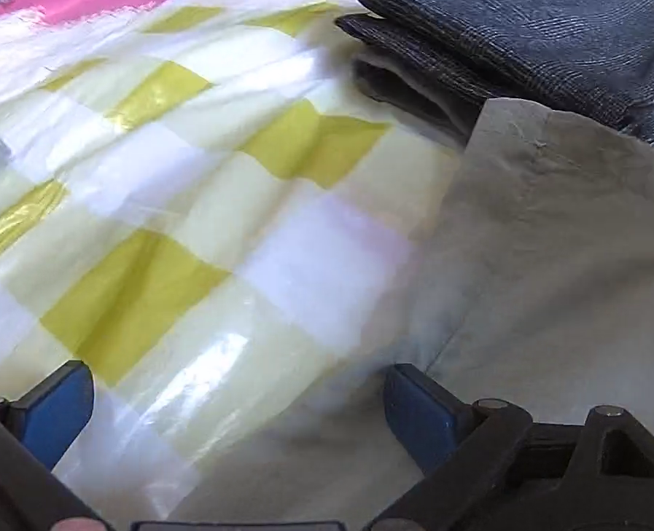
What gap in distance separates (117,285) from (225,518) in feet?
0.340

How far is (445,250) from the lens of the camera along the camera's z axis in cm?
17.9

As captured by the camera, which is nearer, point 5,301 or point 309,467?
point 309,467

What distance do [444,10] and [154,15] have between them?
0.302 metres

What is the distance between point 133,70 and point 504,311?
0.282 metres

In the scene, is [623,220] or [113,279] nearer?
[623,220]

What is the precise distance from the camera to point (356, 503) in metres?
0.130

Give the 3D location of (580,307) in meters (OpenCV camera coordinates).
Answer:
(0.079, 0.013, 0.155)

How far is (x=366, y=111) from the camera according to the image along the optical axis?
0.267 meters

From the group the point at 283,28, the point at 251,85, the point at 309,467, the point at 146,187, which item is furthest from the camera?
the point at 283,28

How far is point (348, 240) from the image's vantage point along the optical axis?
198mm

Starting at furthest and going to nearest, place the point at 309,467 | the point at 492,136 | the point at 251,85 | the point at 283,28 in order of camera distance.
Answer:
the point at 283,28 > the point at 251,85 > the point at 492,136 > the point at 309,467

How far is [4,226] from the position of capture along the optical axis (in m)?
0.232

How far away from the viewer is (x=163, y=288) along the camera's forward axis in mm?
188

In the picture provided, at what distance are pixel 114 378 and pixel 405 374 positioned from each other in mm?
93

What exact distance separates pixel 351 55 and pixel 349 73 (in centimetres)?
1.7

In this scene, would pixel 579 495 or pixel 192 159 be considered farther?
pixel 192 159

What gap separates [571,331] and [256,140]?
0.169m

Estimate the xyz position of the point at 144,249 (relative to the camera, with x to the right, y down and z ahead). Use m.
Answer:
(-0.072, -0.006, 0.207)

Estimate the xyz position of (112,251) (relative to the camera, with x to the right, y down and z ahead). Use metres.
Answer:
(-0.087, -0.005, 0.210)

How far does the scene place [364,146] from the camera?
0.239m

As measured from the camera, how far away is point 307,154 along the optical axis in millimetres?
242

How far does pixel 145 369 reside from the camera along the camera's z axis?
164mm
